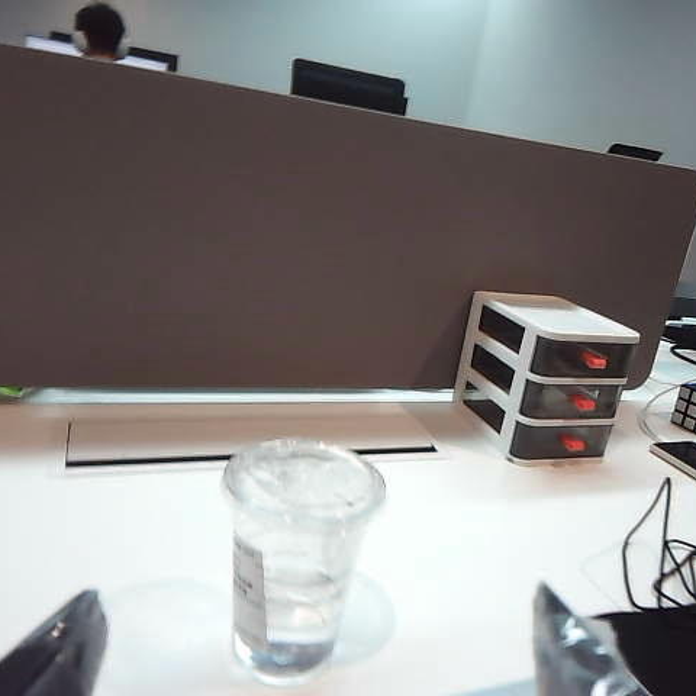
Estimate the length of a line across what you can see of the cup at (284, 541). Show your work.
Physical size ≈ 13.7 cm
Edge pixels: (244, 663), (318, 443)
Apparent size = √((318 − 244)² + (663 − 443)²) = 232 px
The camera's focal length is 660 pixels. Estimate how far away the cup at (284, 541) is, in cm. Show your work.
Distance = focal length × physical size ÷ apparent size = 660 × 13.7 ÷ 232 = 39.0 cm
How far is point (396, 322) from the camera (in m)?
0.801
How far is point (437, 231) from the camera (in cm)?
77.4
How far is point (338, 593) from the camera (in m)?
0.385
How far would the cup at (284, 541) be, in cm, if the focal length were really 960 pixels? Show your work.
Distance = focal length × physical size ÷ apparent size = 960 × 13.7 ÷ 232 = 56.7 cm
